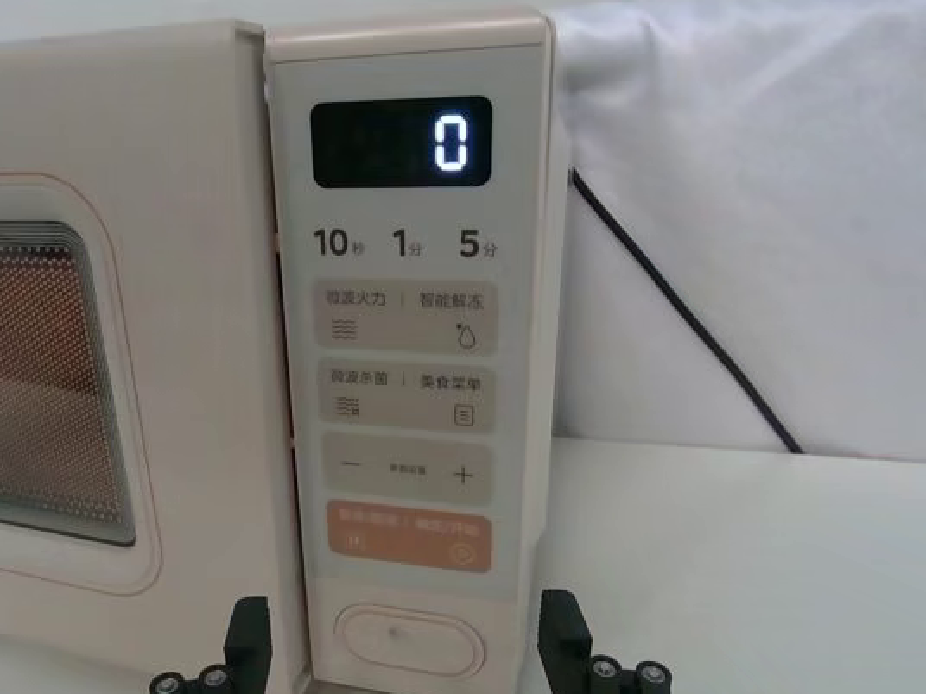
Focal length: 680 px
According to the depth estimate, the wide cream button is 25.5 centimeters from the camera.
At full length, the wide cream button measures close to 5.6 centimeters.
